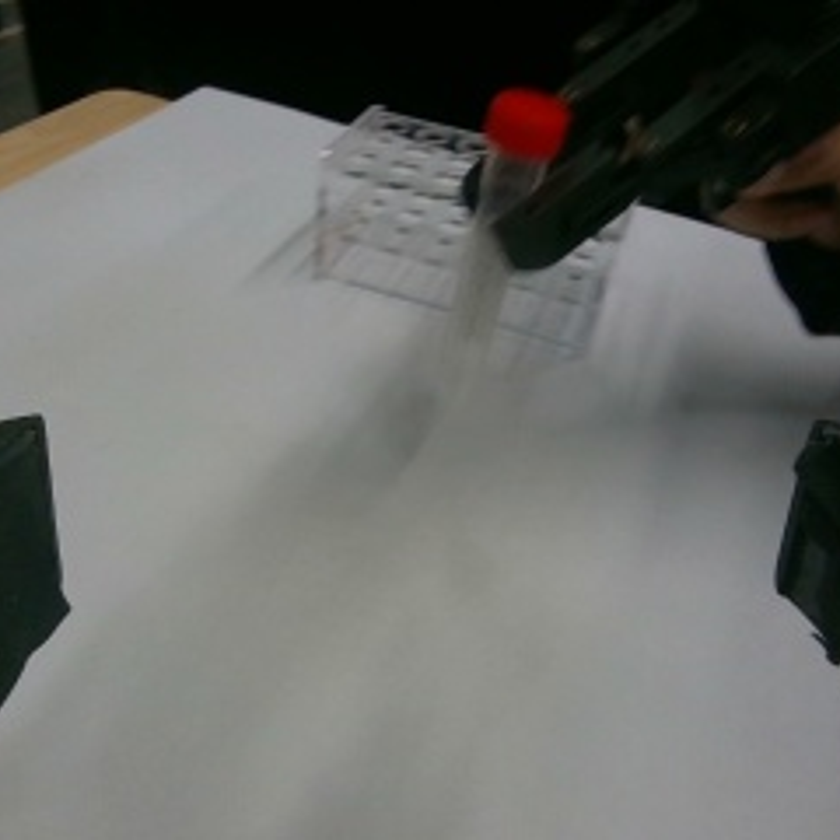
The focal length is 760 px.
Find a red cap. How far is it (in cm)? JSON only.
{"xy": [530, 117], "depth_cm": 20.2}
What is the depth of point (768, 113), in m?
0.200
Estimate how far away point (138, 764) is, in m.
0.225
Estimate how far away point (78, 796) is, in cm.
21.8
